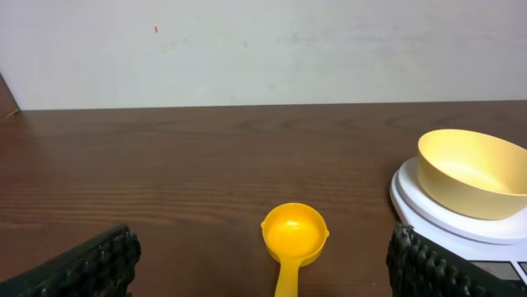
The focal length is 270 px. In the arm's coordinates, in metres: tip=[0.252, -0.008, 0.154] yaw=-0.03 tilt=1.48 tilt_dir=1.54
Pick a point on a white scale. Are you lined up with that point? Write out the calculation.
White scale: at (487, 242)
Where the gripper would land if lowered vertically: below the picture
Error right in the picture: about 0.218 m
Error up in the picture: about 0.112 m
Picture right, in the arm's axes = (cos(yaw), sin(yaw)) = (cos(-0.03), sin(-0.03)) = (1.000, -0.030)
Picture up, in the arm's axes = (-sin(yaw), cos(yaw)) = (0.030, 1.000)
Move = error right * picture right + error up * picture up = 0.218 * (1.000, -0.030) + 0.112 * (0.030, 1.000) = (0.221, 0.105) m
Goal = tip + move = (0.252, -0.008) + (0.221, 0.105) = (0.473, 0.097) m
Length of the move = sqrt(0.221^2 + 0.105^2) = 0.245 m
Lined up (within 0.02 m)? 0.245 >= 0.02, so no
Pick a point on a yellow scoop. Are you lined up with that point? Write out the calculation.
Yellow scoop: at (295, 232)
Where the gripper would land if lowered vertically: below the picture
Error right in the picture: about 0.031 m
Error up in the picture: about 0.137 m
Picture right, in the arm's axes = (cos(yaw), sin(yaw)) = (cos(-0.03), sin(-0.03)) = (1.000, -0.030)
Picture up, in the arm's axes = (-sin(yaw), cos(yaw)) = (0.030, 1.000)
Move = error right * picture right + error up * picture up = 0.031 * (1.000, -0.030) + 0.137 * (0.030, 1.000) = (0.035, 0.136) m
Goal = tip + move = (0.252, -0.008) + (0.035, 0.136) = (0.287, 0.128) m
Length of the move = sqrt(0.035^2 + 0.136^2) = 0.140 m
Lined up (within 0.02 m)? 0.140 >= 0.02, so no
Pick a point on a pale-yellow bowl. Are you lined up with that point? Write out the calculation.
Pale-yellow bowl: at (473, 164)
Where the gripper would land if lowered vertically: below the picture
Error right in the picture: about 0.254 m
Error up in the picture: about 0.206 m
Picture right, in the arm's axes = (cos(yaw), sin(yaw)) = (cos(-0.03), sin(-0.03)) = (1.000, -0.030)
Picture up, in the arm's axes = (-sin(yaw), cos(yaw)) = (0.030, 1.000)
Move = error right * picture right + error up * picture up = 0.254 * (1.000, -0.030) + 0.206 * (0.030, 1.000) = (0.260, 0.198) m
Goal = tip + move = (0.252, -0.008) + (0.260, 0.198) = (0.512, 0.190) m
Length of the move = sqrt(0.260^2 + 0.198^2) = 0.327 m
Lined up (within 0.02 m)? 0.327 >= 0.02, so no
